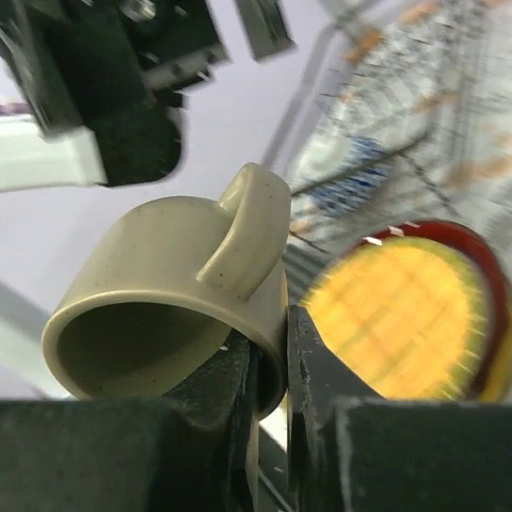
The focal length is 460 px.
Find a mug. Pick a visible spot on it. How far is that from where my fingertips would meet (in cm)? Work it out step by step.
Where the fingertips would meet: at (274, 318), depth ~ 14.9 cm
Mug: at (179, 282), depth ~ 11.0 cm
Ahead = object depth - fingertip depth = 11.0 - 14.9 = -3.9 cm
Right of the fingertips ~ -2.2 cm
Down from the fingertips ~ -1.3 cm
Distance = sqrt(ahead**2 + right**2 + down**2) = sqrt((-3.9)**2 + (-2.2)**2 + (-1.3)**2) = 4.7 cm
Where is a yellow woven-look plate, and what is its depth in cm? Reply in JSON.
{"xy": [399, 304], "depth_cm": 35.6}
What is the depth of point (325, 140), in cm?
78.0
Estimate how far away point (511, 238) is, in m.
0.397
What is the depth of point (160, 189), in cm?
81.0
